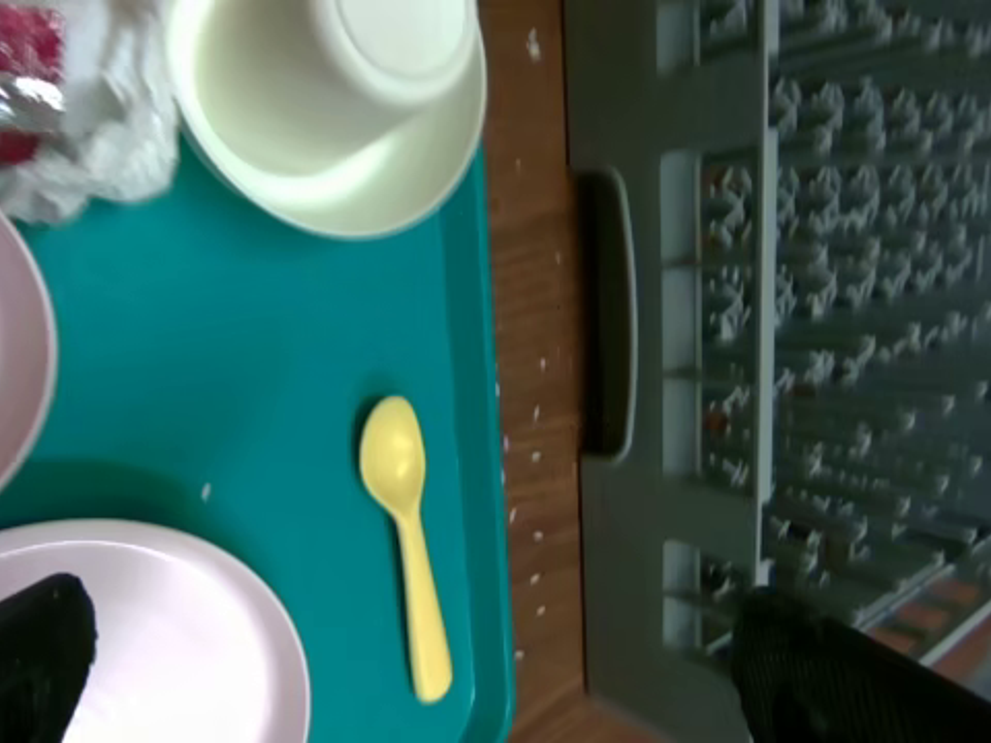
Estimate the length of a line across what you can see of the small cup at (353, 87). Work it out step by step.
Actual span ≈ 7.5 cm
Opposite edges: (199, 87), (453, 87)
Apparent span = 453 - 199 = 254 px
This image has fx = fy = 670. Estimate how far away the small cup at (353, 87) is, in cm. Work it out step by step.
Depth = focal length · actual span / apparent span = 670 · 7.5 / 254 = 19.8 cm
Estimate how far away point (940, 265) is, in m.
0.468
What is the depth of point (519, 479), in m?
0.357
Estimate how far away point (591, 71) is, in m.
0.325
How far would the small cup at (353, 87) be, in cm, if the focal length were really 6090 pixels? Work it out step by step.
Depth = focal length · actual span / apparent span = 6090 · 7.5 / 254 = 179.8 cm
